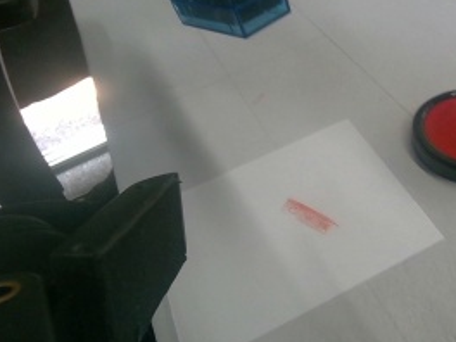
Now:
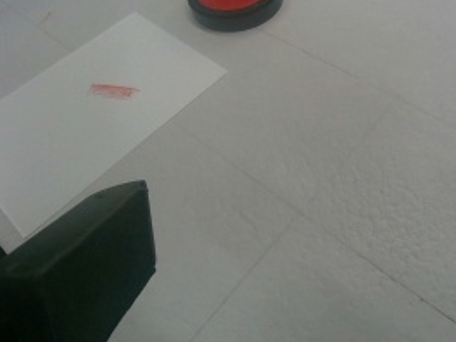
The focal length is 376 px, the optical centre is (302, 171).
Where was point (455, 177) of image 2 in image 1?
out of view
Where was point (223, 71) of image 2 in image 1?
[438, 236]
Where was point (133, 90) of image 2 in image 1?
[331, 223]
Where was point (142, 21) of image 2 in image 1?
[353, 134]
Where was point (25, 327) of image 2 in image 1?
on the gripper
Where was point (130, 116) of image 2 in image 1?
[322, 258]
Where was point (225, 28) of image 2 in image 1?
[449, 177]
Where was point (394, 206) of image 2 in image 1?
out of view
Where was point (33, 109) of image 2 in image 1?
[226, 208]
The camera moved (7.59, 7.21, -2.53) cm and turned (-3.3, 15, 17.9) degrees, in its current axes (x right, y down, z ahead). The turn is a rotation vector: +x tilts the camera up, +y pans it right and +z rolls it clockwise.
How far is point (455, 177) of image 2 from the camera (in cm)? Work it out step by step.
Match in image 1: out of view, so can't triangulate
Depth ≈ 19.2 cm
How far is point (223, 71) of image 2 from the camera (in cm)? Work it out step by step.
Match in image 1: (438, 236)
Lens distortion: small
With the camera's turn undone = (438, 236) rotated by (3.3, -15, -17.9) degrees = (344, 184)
Disparity in x = 344 - 223 = 121 px
Pixels from centre = 344 - 302 = 42 px
Depth = (focal length * move right - pixels from centre * move ahead) / disparity = (376 * 7.59 - 42 * (-2.53)) / 121 = (2853.84 - (-106.26)) / 121 = 2960.1 / 121 = 24.5 cm
